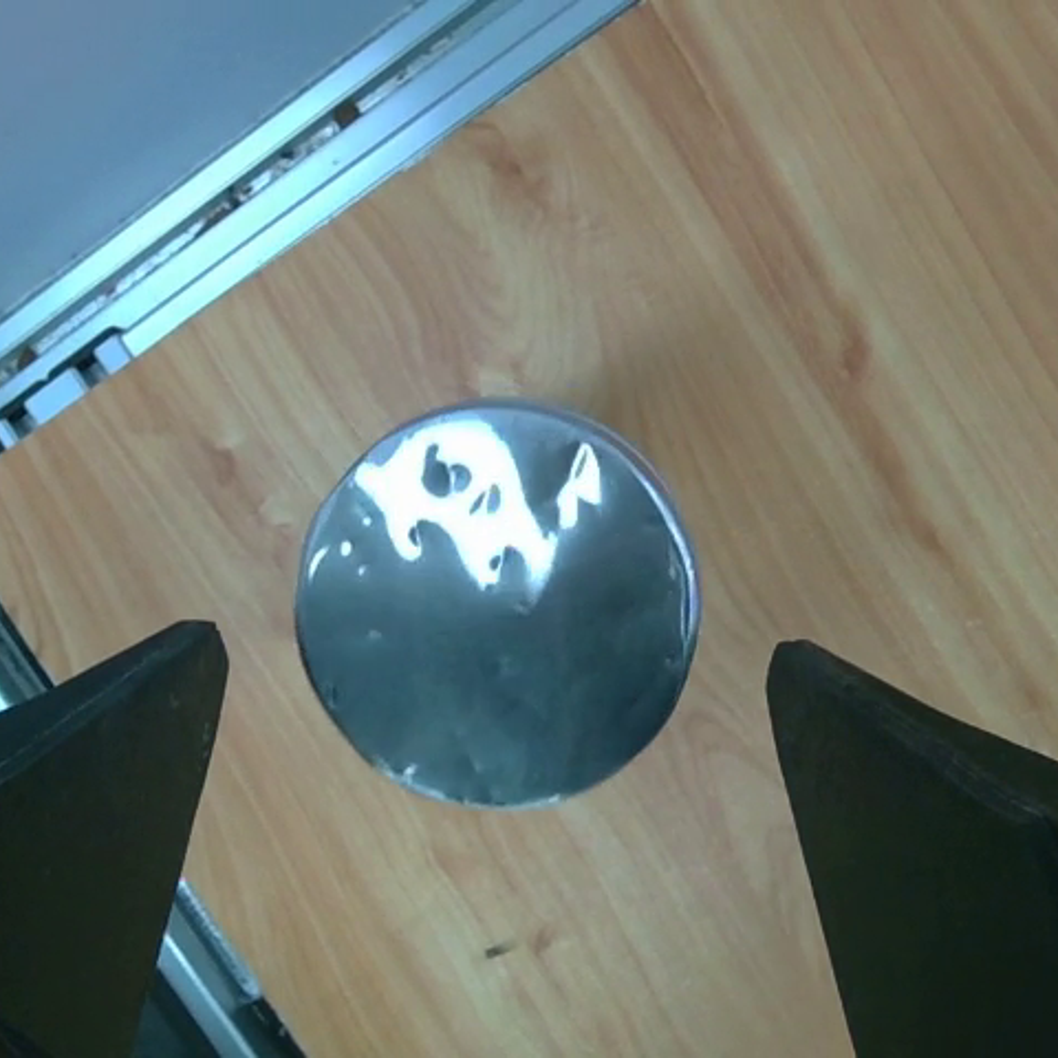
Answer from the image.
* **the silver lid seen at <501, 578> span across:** 54mm
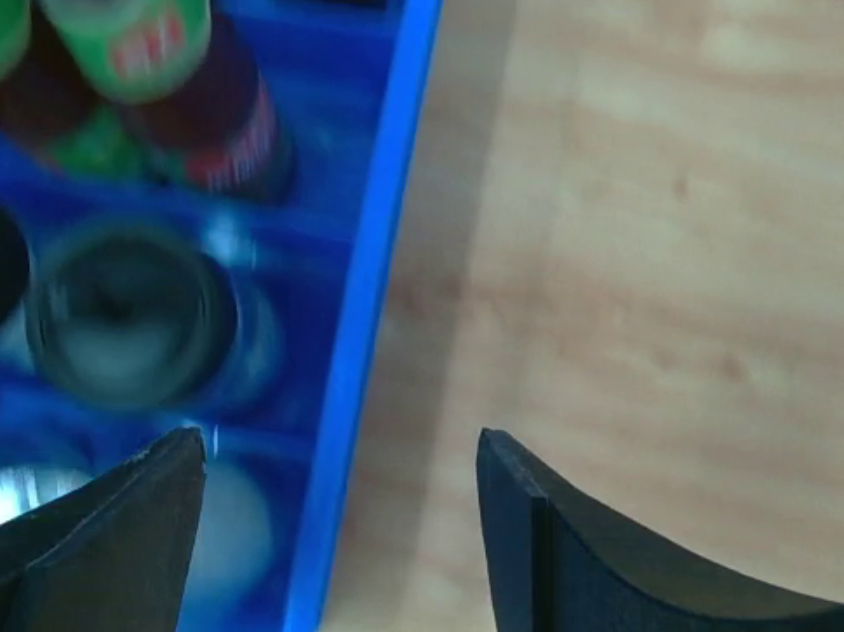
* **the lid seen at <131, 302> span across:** 62mm
